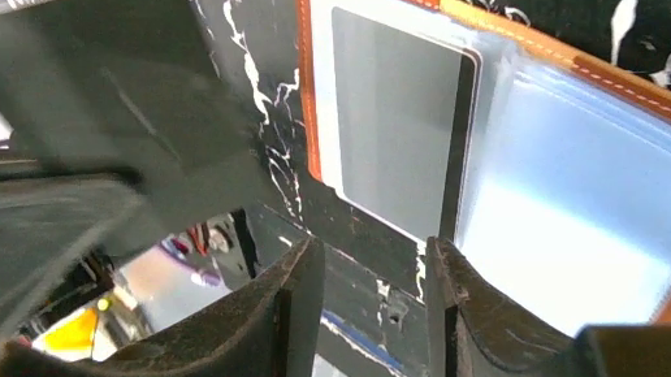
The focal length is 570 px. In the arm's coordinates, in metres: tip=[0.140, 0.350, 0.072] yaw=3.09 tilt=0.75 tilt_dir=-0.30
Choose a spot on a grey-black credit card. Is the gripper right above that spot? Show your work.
Grey-black credit card: pixel (394, 124)
Where the gripper would land: (472, 165)
Gap right in the image ≈ -0.032 m
Gap up in the image ≈ 0.002 m
Image right, in the arm's axes = (cos(yaw), sin(yaw)) = (cos(3.09), sin(3.09)) = (-0.999, 0.052)
Image up, in the arm's axes = (-sin(yaw), cos(yaw)) = (-0.052, -0.999)
Move = gap right * image right + gap up * image up = -0.032 * (-0.999, 0.052) + 0.002 * (-0.052, -0.999) = (0.032, -0.004) m
New position = tip + move = (0.140, 0.350) + (0.032, -0.004) = (0.172, 0.346) m
Length of the move = sqrt(0.032^2 + (-0.004)^2) = 0.032 m
Lined up (within 0.02 m)? 0.032 >= 0.02, so no
